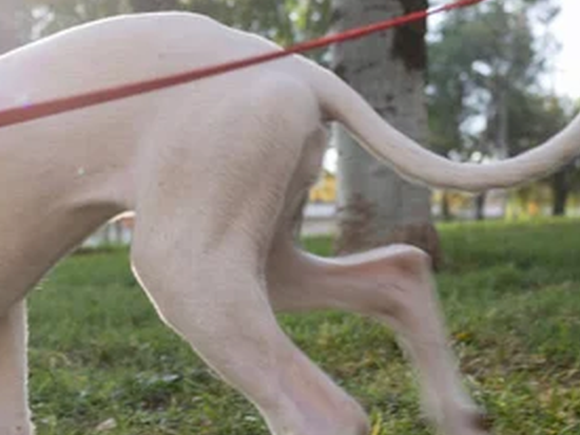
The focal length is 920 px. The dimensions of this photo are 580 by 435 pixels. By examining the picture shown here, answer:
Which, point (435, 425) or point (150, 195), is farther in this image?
point (435, 425)

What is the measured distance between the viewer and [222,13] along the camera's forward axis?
19183 millimetres

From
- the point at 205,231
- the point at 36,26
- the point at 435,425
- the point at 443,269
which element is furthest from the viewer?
the point at 36,26

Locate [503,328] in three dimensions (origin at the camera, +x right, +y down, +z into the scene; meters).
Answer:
(1.08, 0.57, 4.91)

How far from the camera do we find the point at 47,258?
2.39 metres

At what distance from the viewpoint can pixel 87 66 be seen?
2.35m

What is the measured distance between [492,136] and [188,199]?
161 ft

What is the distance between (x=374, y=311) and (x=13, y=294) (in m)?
1.03

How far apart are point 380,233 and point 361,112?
15.0ft

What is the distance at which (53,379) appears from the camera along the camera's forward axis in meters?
4.41

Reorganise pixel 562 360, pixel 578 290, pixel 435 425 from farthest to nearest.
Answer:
pixel 578 290 → pixel 562 360 → pixel 435 425

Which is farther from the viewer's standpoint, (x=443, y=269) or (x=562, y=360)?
(x=443, y=269)

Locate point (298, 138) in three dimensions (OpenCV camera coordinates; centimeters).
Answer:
(2, -20, 232)

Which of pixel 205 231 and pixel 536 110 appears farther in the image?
pixel 536 110

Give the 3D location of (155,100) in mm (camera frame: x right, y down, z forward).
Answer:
(-337, -292, 2291)

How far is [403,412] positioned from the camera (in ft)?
11.7

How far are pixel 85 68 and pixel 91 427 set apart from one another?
1884 mm

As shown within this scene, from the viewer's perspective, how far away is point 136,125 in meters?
2.28

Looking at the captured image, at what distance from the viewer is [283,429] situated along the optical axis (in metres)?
2.12

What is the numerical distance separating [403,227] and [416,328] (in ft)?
14.4

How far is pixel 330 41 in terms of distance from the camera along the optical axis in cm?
244

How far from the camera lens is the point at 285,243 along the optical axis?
2597 mm

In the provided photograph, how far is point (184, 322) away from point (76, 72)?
28.0 inches
